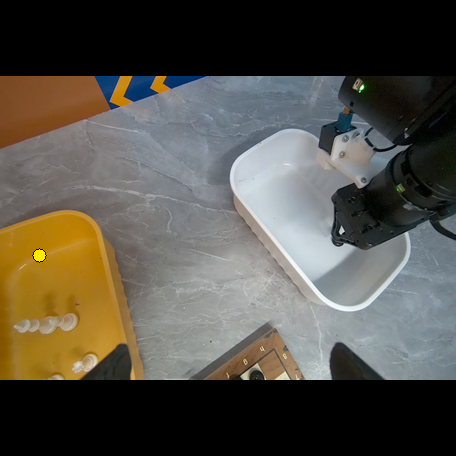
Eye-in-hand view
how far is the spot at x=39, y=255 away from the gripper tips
334 millimetres

